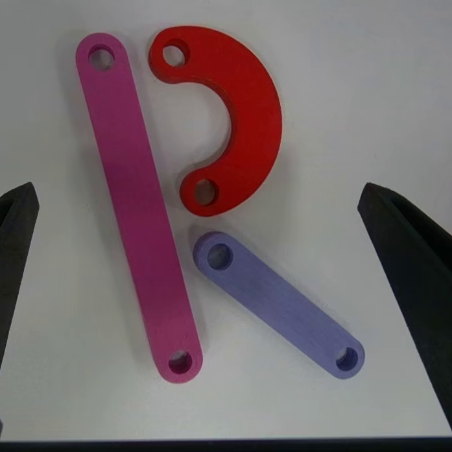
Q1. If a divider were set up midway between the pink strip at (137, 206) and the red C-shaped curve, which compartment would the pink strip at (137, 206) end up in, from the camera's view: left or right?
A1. Left

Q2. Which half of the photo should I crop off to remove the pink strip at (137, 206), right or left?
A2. Left

